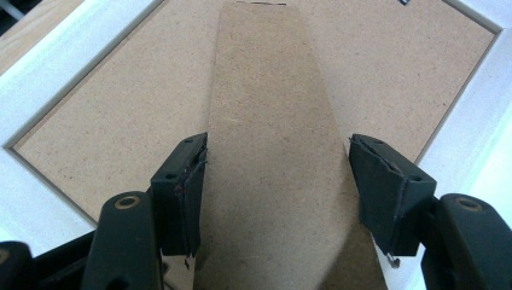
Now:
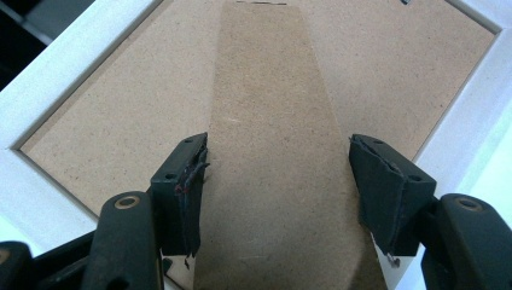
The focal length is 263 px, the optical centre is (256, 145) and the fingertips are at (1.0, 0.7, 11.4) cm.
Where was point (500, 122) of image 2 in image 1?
[504, 120]
